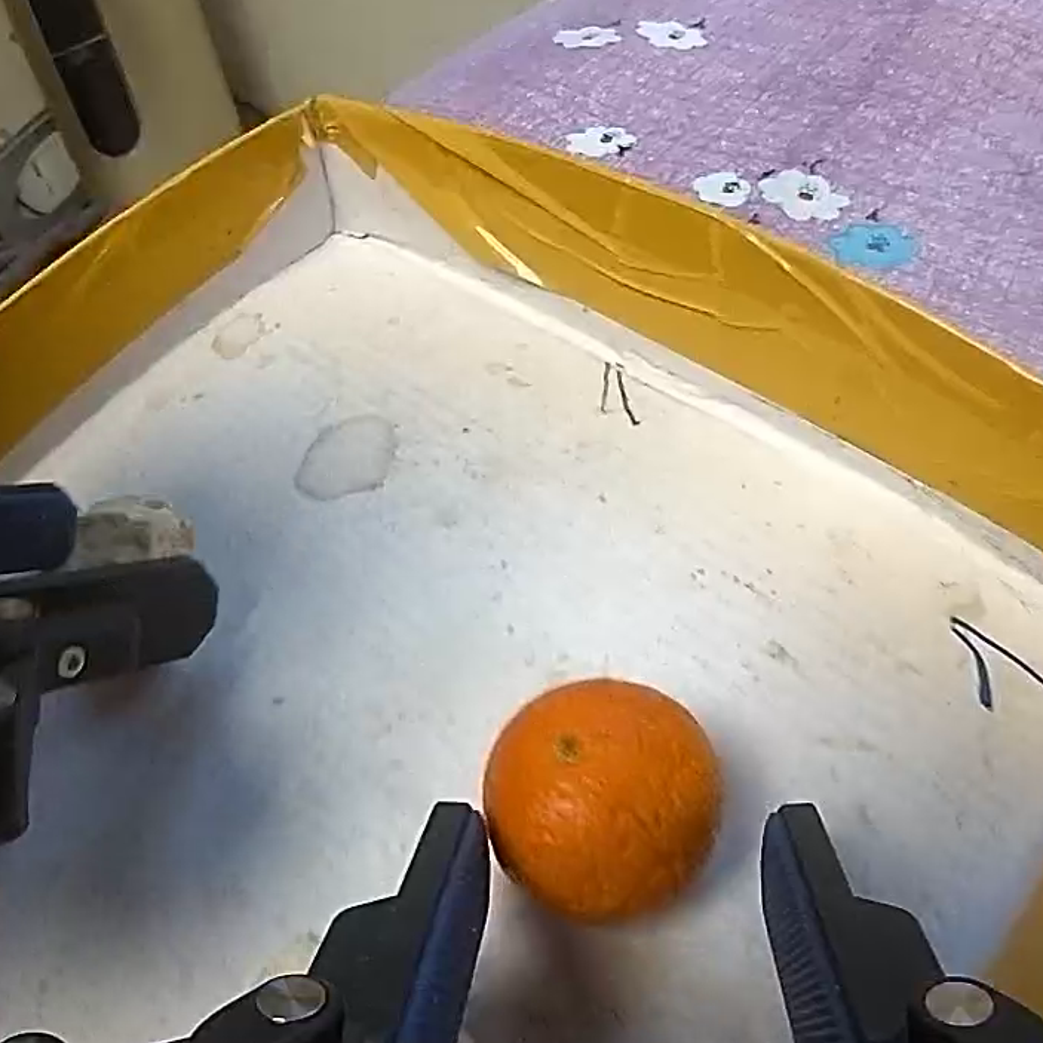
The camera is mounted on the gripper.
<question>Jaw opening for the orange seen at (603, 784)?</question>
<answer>The estimated width of the orange seen at (603, 784) is 3.2 cm.</answer>
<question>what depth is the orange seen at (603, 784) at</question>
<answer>In camera coordinates, the orange seen at (603, 784) has a depth of 11.8 cm.</answer>
